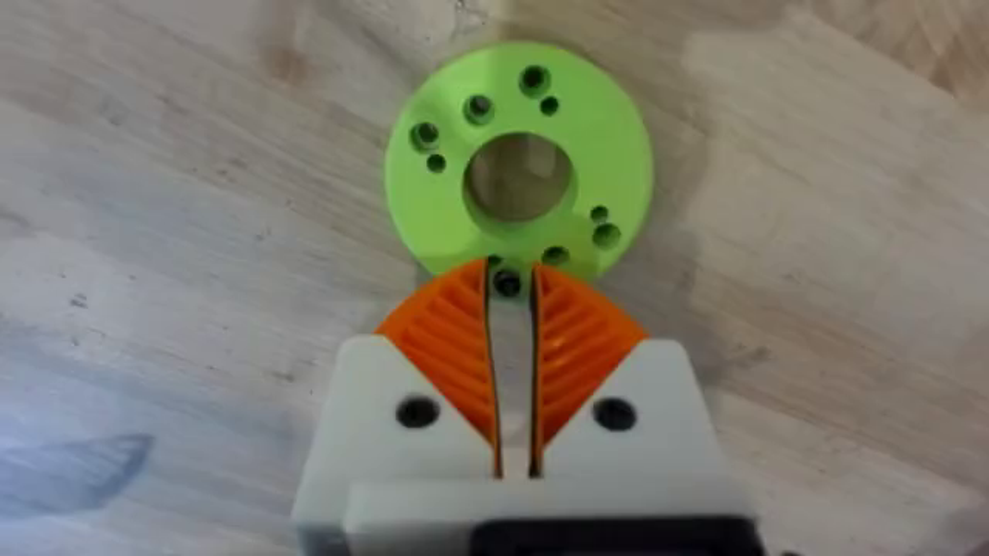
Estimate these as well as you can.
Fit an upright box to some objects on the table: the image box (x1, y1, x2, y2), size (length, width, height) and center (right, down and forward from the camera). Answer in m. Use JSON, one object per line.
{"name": "green plastic ring", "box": [385, 42, 654, 280], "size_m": [0.087, 0.076, 0.021], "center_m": [0.009, -0.040, 0.195]}

